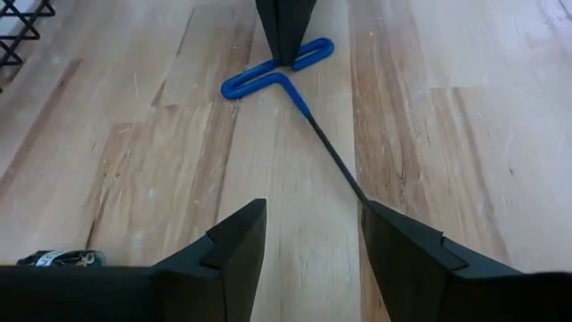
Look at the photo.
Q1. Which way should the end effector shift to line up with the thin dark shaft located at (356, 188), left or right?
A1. Right.

